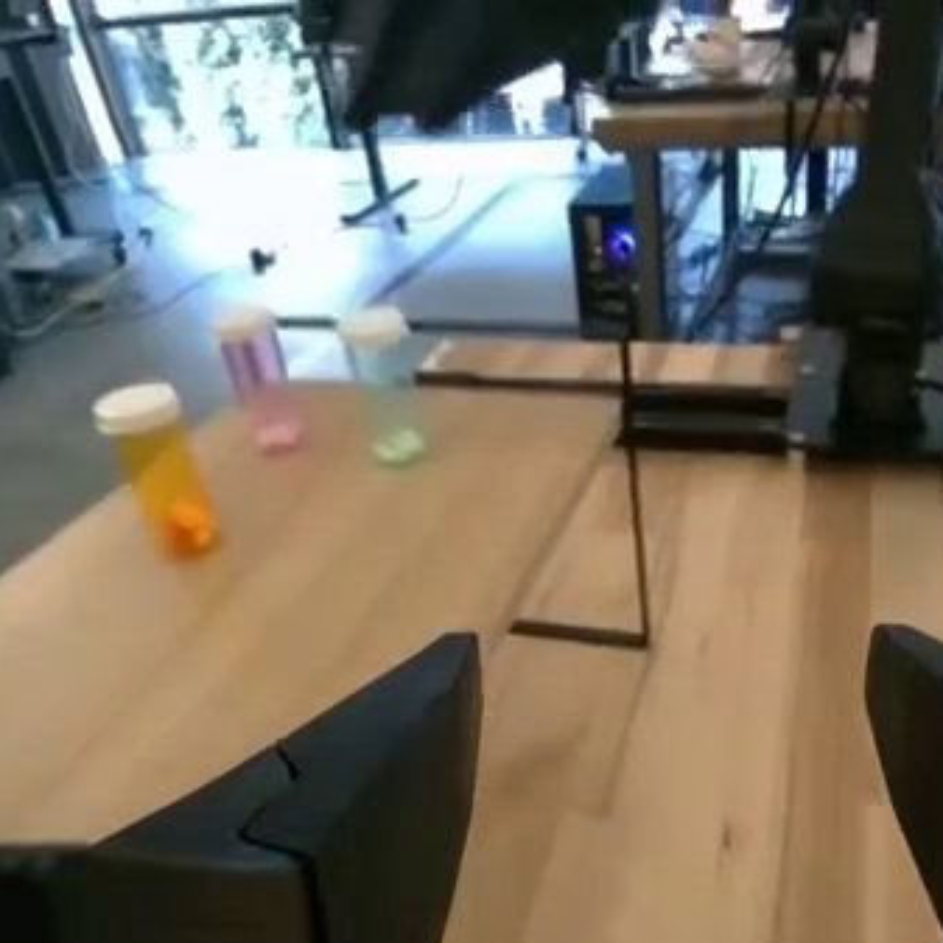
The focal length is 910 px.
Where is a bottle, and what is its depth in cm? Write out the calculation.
Location: (253, 353)
Opposite edges: (239, 309), (282, 451)
Size in the image = sqrt((282 - 239)**2 + (451 - 309)**2) = 148 px
Real size ~ 6.5 cm
Depth = focal length * real size / size in the image = 910 * 6.5 / 148 = 40.0 cm
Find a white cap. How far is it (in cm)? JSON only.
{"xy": [135, 407], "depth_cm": 32.5}
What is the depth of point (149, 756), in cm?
25.7
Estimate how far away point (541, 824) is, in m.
0.403
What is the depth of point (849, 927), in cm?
34.9
